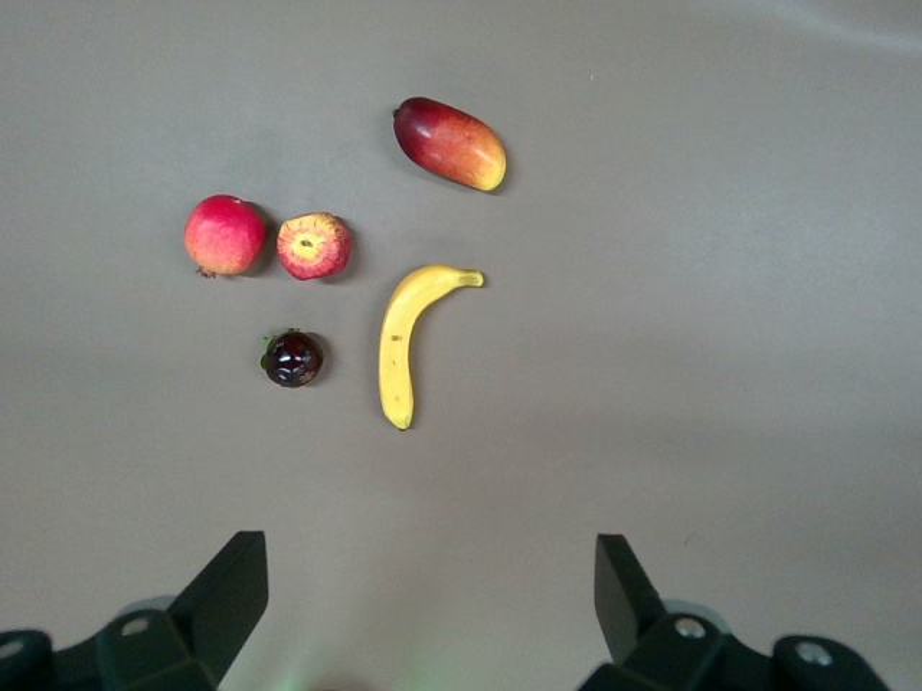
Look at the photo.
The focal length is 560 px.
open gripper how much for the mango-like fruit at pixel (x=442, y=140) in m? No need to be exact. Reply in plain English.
Maybe 0.06 m.
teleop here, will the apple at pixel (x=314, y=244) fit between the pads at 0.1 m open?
Yes
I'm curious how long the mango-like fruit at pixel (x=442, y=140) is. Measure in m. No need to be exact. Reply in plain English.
Maybe 0.12 m.
